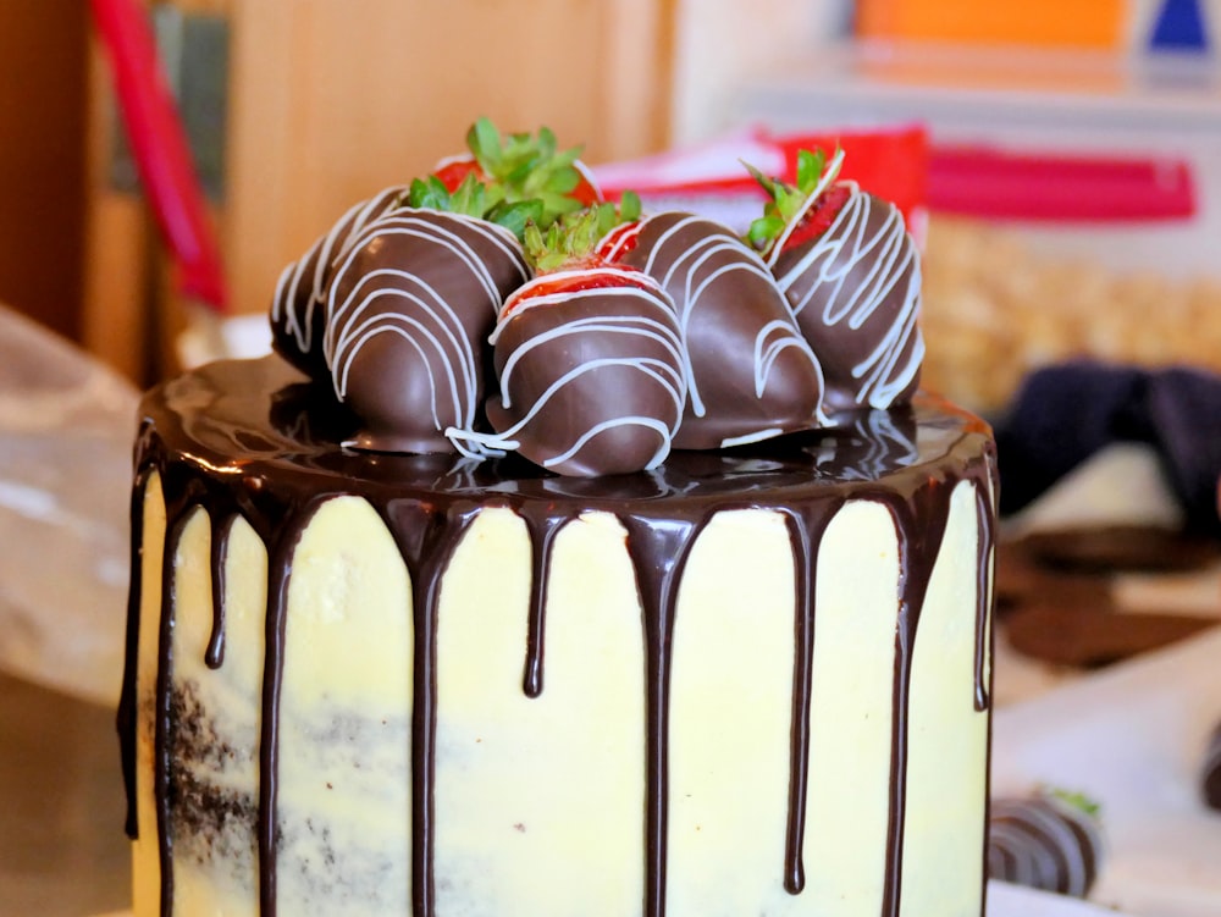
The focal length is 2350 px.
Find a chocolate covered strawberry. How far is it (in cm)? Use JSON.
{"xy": [418, 318], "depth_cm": 42.4}
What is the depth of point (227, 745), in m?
0.431
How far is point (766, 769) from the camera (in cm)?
42.3
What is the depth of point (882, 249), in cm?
46.5
